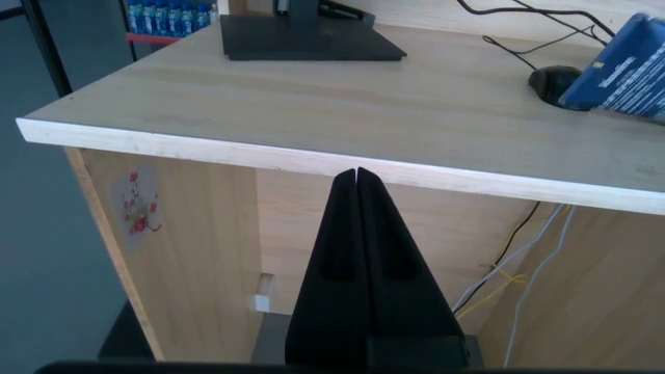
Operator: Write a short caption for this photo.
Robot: A black gripper points at the front edge of a wooden desk with cables hanging underneath.
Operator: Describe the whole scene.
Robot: A light wooden desk with a white front edge fills most of the view, with a black stand base, a black mouse and a blue packet with white lettering on top. Cables hang in the open space underneath, and a sticker with a red design is on the left side panel. Black gripper fingers point towards the desk, and a row of blue-labelled bottles stands in the background at the top left.
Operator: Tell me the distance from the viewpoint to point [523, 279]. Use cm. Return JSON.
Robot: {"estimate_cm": 87.8}
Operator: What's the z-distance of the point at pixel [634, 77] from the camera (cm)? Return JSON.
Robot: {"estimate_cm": 31.1}
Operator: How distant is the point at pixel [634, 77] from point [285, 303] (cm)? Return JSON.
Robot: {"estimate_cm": 95.5}
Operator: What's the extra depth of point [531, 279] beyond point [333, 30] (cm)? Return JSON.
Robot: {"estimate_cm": 39.9}
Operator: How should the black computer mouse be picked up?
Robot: Gently by its sides, minding the cable
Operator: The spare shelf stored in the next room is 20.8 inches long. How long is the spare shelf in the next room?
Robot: The spare shelf is 20.8 inches long.
